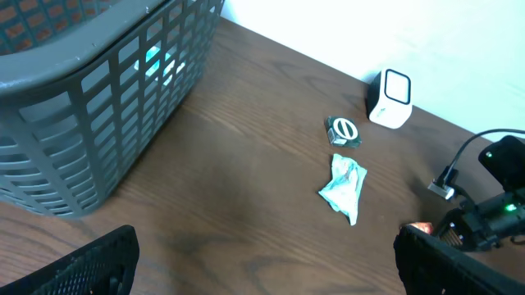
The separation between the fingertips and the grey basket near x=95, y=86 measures 15.9 cm.
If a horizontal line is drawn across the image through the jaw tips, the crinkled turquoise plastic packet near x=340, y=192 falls above it.
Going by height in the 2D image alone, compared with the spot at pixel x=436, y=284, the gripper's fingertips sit higher.
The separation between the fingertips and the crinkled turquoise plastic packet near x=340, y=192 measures 37.3 cm.
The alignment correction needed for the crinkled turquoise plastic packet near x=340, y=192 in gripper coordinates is 12.6 cm to the right and 19.1 cm down.
